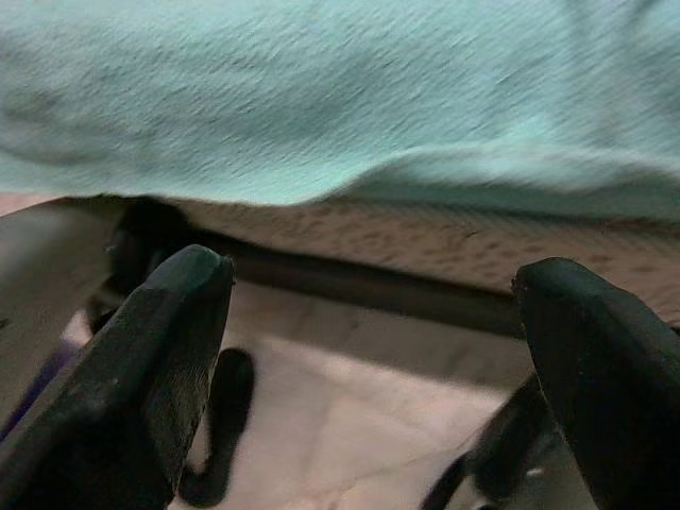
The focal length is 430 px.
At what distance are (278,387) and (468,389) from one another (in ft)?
0.796

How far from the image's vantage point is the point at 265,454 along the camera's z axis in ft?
1.821

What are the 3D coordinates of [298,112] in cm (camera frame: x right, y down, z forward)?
(-1.6, -4.9, 15.1)

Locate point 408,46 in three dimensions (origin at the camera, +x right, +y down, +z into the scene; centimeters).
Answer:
(2.0, -6.2, 12.9)

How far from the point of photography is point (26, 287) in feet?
0.803

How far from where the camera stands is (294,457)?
544 mm

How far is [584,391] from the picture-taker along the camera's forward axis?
0.240ft

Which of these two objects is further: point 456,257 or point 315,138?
point 456,257

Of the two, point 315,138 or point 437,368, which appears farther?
point 437,368

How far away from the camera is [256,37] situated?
0.146 meters

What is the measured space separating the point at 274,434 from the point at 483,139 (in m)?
0.525

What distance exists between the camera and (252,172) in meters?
0.175

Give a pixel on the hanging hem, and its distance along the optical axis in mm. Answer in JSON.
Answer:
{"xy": [352, 118], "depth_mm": 144}

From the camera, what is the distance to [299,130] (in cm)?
15.4

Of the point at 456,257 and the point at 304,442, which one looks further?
the point at 304,442

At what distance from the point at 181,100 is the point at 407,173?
0.094 metres

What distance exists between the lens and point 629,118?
10.6 cm

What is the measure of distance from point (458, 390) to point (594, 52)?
468mm
